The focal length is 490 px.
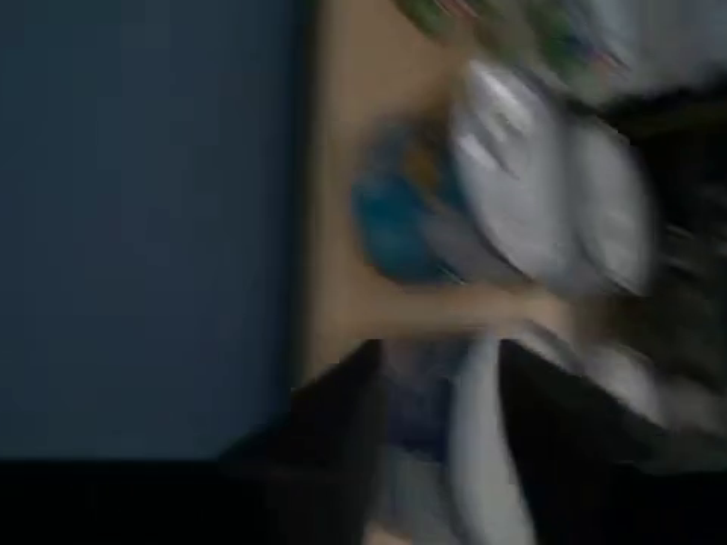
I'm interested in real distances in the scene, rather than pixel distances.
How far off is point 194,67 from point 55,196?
3.26 inches

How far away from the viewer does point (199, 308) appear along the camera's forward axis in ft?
0.682

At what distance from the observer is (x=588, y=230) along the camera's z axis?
9.02 inches

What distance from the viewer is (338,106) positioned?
0.707ft

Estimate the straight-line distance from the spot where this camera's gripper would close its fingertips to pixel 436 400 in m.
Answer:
0.052

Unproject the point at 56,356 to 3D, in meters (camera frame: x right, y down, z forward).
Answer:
(-0.104, 0.029, 0.172)

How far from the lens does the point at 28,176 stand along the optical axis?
173mm

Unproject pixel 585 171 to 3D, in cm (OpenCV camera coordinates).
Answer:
(10.9, -4.9, 23.5)

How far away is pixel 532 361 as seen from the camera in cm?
9.1

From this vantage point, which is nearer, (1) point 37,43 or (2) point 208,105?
(1) point 37,43

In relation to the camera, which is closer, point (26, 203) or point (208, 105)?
point (26, 203)

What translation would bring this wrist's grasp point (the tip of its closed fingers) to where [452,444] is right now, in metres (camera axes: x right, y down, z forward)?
(0.010, 0.033, 0.038)

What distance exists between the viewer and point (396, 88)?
242mm

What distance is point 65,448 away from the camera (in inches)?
6.72

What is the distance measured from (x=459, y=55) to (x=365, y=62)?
0.081 m

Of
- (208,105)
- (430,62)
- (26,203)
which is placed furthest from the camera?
(430,62)

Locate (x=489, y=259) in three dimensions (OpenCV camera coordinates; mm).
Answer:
(46, -5, 175)

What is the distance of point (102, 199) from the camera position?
0.617 ft

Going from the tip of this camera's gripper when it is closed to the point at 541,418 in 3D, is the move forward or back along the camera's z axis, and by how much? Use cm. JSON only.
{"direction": "back", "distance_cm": 3.0}

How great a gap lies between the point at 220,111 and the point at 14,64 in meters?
0.075

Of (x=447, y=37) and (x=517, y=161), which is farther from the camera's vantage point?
(x=447, y=37)

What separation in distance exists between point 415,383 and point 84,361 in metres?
0.117

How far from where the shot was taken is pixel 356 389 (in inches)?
3.10

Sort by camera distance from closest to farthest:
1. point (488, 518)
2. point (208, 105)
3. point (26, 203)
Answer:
point (488, 518) → point (26, 203) → point (208, 105)

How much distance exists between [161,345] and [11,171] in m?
0.078

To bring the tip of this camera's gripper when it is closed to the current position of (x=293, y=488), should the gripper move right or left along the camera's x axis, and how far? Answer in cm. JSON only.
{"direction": "left", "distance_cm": 2.3}

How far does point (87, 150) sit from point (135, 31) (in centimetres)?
5.6
